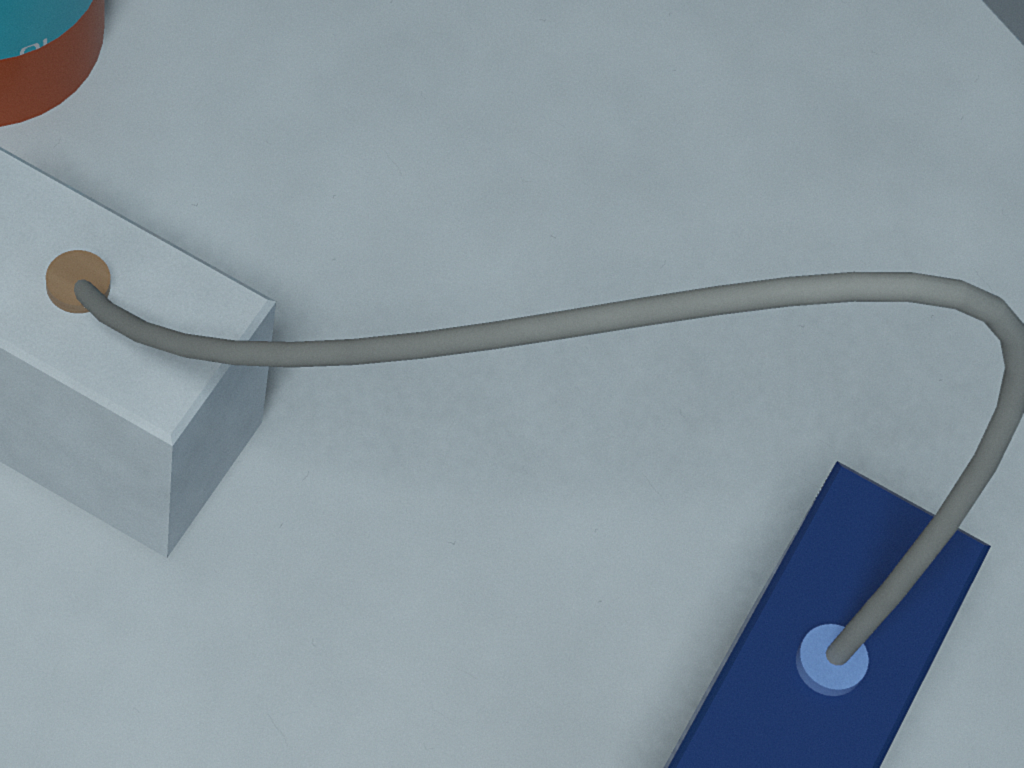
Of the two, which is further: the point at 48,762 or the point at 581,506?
the point at 581,506

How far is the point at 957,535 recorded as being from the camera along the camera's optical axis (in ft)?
2.361

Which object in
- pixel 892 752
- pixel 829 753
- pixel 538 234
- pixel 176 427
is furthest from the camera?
pixel 538 234

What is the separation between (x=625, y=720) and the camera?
2.622 feet

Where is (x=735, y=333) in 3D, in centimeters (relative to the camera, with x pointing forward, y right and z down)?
(87.2, 7.8, -1.8)

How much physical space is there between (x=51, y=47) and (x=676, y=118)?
0.225 metres

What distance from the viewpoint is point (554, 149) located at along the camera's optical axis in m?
0.897

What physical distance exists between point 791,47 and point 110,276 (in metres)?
0.303

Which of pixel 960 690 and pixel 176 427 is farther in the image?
pixel 960 690

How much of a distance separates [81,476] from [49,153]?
13.9 cm

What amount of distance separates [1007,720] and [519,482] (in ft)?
0.581

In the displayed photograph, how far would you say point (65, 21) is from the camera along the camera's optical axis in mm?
838

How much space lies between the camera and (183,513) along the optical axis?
0.789 m

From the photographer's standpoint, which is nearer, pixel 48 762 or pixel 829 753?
pixel 829 753

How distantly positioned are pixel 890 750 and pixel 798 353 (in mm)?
145

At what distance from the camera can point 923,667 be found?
69.9 centimetres

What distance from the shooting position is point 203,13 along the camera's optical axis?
90.3cm

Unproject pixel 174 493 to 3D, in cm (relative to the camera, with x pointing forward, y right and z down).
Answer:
(76.4, -10.3, 3.3)

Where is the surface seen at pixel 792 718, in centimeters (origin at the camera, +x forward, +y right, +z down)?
(68.6, 7.7, 9.1)

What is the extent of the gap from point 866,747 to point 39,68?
1.205 feet

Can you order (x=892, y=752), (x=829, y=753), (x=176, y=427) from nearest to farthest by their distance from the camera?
(x=829, y=753), (x=176, y=427), (x=892, y=752)

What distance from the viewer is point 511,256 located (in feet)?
2.866

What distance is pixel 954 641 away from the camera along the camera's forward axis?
32.62 inches
